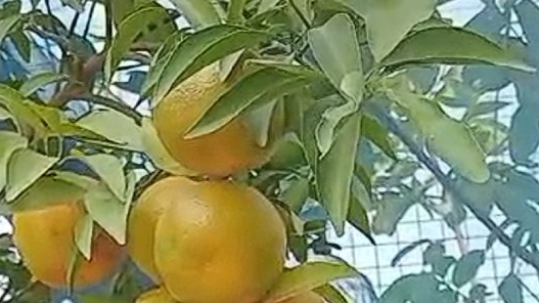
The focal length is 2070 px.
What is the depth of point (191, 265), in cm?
105.2
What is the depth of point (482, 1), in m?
1.196
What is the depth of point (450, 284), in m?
1.149
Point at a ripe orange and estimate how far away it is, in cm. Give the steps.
Position in the image: (219, 247)
Endpoints: (172, 296), (266, 199)
Size in pixels = sqrt((266 - 172)**2 + (296 - 199)**2) = 135 px
True size ~ 6.9 cm
Distance = focal length * true size / size in pixels = 2070 * 6.9 / 135 = 105.8 cm
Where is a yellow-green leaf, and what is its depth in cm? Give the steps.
Position in the image: (308, 278)
Endpoints: (265, 296), (356, 268)
Size in pixels = sqrt((356 - 265)**2 + (296 - 268)**2) = 95 px
True size ~ 4.8 cm
Distance = focal length * true size / size in pixels = 2070 * 4.8 / 95 = 104.6 cm
